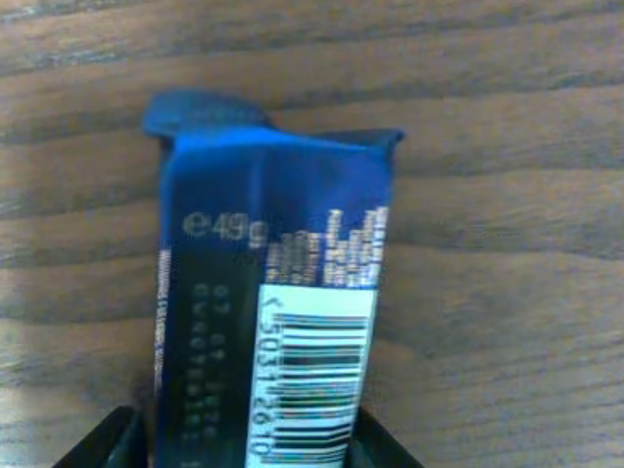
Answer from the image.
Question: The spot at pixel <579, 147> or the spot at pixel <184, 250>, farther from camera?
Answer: the spot at pixel <579, 147>

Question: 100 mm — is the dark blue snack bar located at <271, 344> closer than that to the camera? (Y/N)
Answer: Y

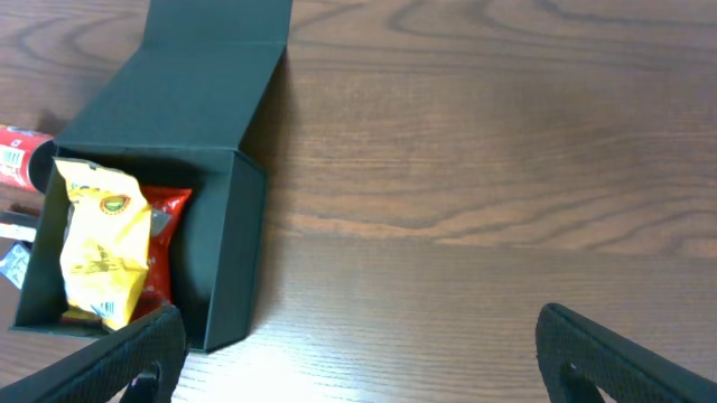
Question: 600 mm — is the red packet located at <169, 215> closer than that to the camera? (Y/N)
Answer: Y

